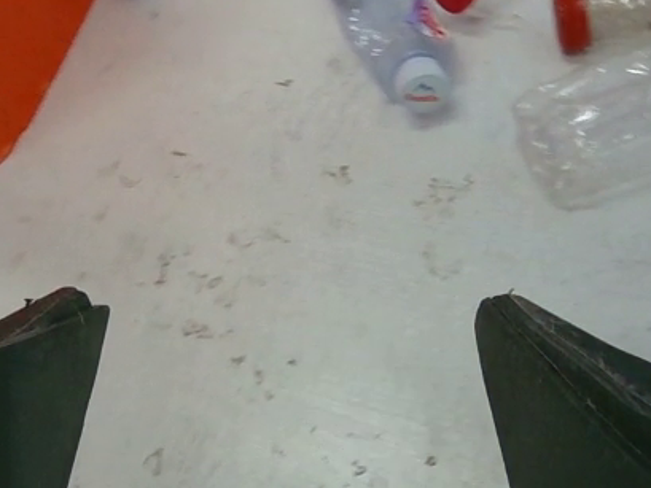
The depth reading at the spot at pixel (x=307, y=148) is 46.7 centimeters.
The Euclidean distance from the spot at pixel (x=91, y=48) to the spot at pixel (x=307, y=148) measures 23.6 centimeters.
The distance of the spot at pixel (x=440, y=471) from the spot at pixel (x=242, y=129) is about 26.5 centimeters.
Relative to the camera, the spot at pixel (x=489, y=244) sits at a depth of 40.3 centimeters.
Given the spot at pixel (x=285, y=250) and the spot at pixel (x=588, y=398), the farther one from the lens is the spot at pixel (x=285, y=250).
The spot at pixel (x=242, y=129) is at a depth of 48.8 centimeters.
